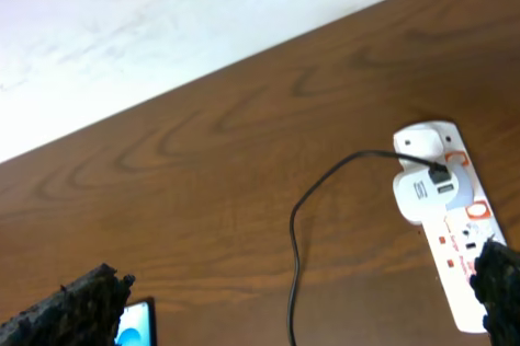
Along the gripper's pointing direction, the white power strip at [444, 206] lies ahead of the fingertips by 0.205 m.
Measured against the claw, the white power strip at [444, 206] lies right.
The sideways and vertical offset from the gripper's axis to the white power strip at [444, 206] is 0.145 m to the right and 0.105 m down.
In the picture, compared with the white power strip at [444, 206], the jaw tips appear lower.
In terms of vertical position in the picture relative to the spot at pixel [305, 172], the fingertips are further down.
